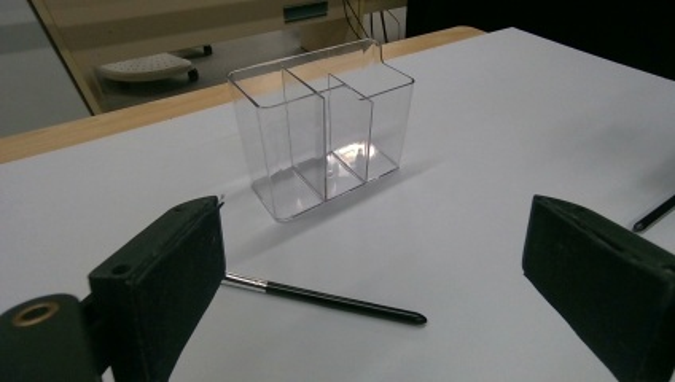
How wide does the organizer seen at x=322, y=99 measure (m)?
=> The organizer seen at x=322, y=99: about 0.129 m.
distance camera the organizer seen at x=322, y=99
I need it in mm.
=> 220 mm.
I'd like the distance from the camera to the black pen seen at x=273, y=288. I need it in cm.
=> Estimated at 22.4 cm.
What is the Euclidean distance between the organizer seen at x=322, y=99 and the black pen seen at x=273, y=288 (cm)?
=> 12.6 cm
